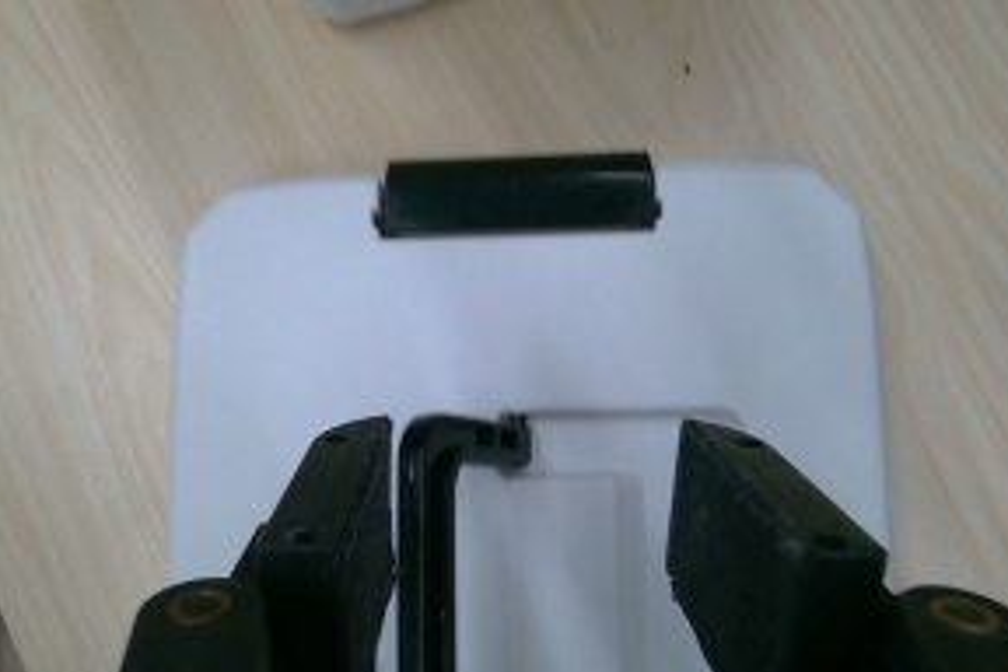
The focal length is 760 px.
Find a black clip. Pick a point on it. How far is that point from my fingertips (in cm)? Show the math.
Where the fingertips would meet: at (517, 464), depth ≈ 11.2 cm
Black clip: at (516, 194), depth ≈ 18.7 cm
Forward = object depth − fingertip depth = 18.7 − 11.2 = 7.5 cm
Right of the fingertips ≈ 0.6 cm
Down from the fingertips ≈ -6.2 cm
Total distance = √(forward² + right² + down²) = √(7.5² + 0.6² + (-6.2)²) = 9.7 cm
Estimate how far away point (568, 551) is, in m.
0.182
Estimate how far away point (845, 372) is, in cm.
18.1
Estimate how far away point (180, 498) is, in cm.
18.8
